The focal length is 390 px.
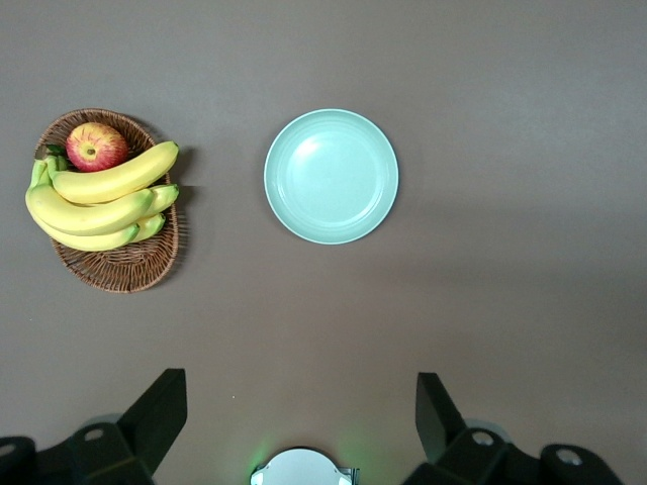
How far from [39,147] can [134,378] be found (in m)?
0.409

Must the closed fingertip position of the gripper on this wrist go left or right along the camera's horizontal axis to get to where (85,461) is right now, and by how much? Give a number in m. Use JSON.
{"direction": "left", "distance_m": 0.047}

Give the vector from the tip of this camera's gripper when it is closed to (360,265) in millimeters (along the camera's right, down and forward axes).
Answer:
(65, -32, 473)

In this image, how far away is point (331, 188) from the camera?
60.3 cm

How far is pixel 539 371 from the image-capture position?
0.679 metres

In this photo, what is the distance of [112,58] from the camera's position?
56.7 cm

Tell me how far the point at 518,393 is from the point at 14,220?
2.949ft

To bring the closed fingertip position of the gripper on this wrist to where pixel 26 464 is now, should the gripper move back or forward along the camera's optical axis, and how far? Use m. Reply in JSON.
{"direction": "back", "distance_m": 0.069}

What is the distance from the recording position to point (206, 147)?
59.7cm

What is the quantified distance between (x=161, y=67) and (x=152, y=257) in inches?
11.40

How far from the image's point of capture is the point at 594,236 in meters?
0.621

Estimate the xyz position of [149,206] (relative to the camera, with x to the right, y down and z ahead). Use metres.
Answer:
(-0.248, -0.056, 0.545)

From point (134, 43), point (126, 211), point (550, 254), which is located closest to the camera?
point (126, 211)

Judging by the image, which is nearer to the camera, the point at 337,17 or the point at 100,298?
the point at 337,17

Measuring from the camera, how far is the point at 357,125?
57.3 cm

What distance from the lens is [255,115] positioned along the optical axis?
23.02 inches

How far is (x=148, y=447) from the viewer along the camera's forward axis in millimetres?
119

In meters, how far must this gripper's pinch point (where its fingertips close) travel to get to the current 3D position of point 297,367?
0.542

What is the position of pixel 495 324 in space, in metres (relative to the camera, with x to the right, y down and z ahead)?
(0.286, 0.132, 0.660)

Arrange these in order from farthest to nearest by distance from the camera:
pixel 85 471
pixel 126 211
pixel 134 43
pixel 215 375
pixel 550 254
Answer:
pixel 215 375 > pixel 550 254 > pixel 134 43 > pixel 126 211 > pixel 85 471

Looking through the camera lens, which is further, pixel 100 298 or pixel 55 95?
pixel 100 298

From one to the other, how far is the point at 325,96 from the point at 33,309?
0.606m

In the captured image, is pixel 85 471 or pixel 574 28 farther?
pixel 574 28

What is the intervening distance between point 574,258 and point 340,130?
43.0cm

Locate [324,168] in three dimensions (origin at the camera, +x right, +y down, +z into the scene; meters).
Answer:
(-0.004, -0.119, 0.596)

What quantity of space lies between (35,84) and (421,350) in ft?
2.406

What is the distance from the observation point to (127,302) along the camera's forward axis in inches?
26.00
